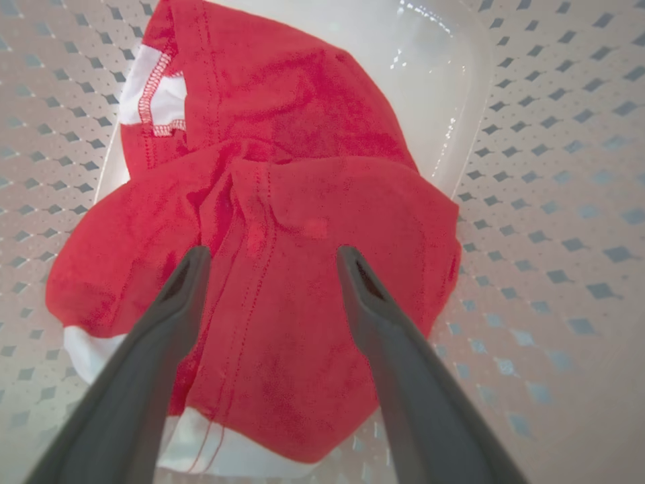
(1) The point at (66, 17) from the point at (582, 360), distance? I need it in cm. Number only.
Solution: 22.6
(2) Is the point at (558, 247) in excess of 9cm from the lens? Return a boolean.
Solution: True
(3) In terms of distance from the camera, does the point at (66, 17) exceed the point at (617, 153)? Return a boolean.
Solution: True
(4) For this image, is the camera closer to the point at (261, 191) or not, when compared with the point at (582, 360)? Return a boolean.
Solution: False
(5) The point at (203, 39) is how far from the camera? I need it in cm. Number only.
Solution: 16.6
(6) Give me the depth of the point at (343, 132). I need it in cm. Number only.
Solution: 17.7
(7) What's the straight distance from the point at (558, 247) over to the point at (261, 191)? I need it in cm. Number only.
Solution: 11.5
